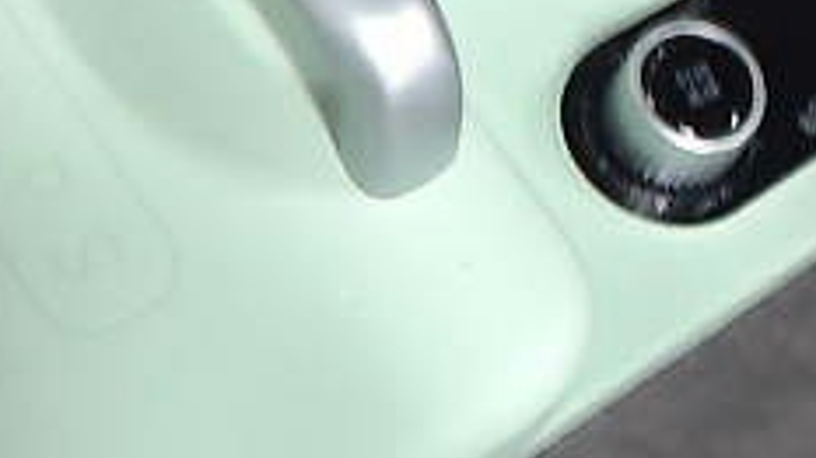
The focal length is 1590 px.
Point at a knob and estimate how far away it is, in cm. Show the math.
Position in the image: (688, 78)
Edge pixels: (641, 177), (728, 33)
Span in the image = sqrt((728 - 641)**2 + (177 - 33)**2) = 168 px
True span ~ 3.7 cm
Depth = focal length * true span / span in the image = 1590 * 3.7 / 168 = 35.0 cm
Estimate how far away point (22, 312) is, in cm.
28.7
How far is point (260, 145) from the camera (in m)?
0.306
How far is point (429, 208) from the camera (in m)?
0.308
